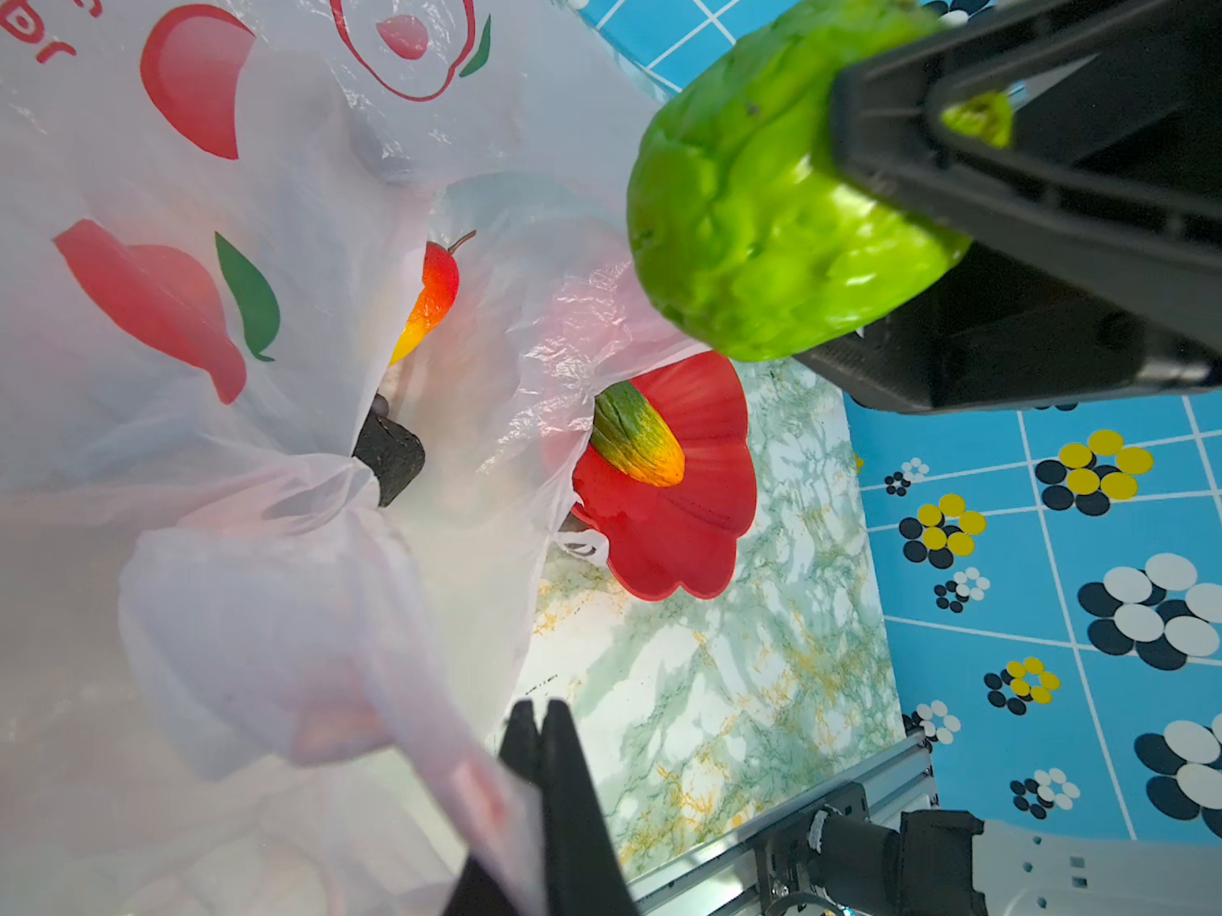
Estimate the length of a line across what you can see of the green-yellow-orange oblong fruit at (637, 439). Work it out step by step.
Physical span ~ 4.9 cm
Opposite edges: (610, 464), (661, 418)
Span in the image = sqrt((661 - 610)**2 + (464 - 418)**2) = 69 px
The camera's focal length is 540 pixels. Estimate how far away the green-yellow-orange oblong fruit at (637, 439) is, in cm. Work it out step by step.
Distance from the camera = focal length * physical span / span in the image = 540 * 4.9 / 69 = 38.3 cm
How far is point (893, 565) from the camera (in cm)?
75.7
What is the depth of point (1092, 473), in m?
0.622
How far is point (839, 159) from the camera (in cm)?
8.7
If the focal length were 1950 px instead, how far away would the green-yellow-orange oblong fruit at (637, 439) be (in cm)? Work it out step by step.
Distance from the camera = focal length * physical span / span in the image = 1950 * 4.9 / 69 = 138.5 cm
